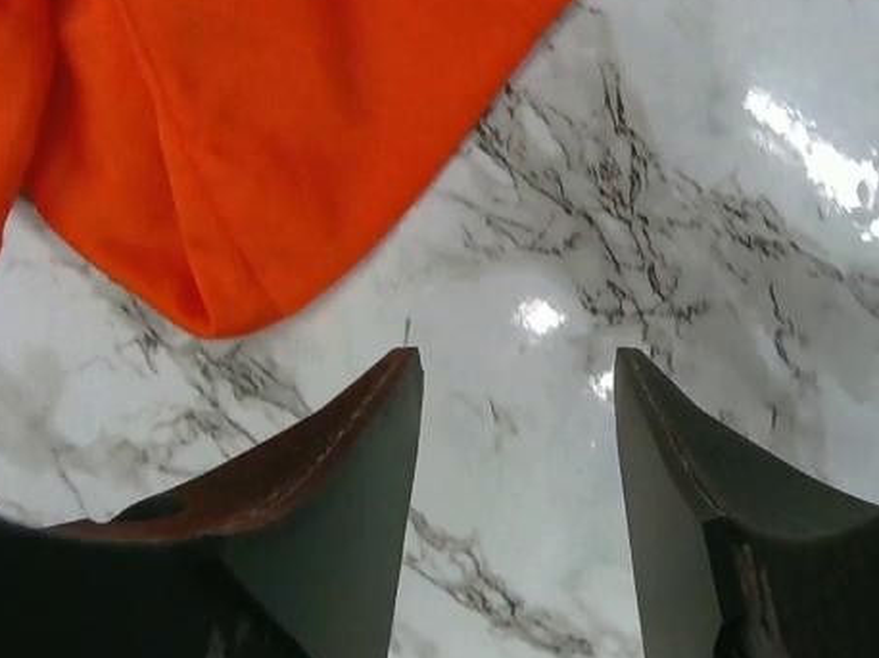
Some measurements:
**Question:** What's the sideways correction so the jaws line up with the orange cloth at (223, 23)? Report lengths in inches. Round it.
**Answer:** Roughly 3 in to the left.

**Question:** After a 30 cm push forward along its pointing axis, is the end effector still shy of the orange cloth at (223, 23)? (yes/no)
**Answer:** no

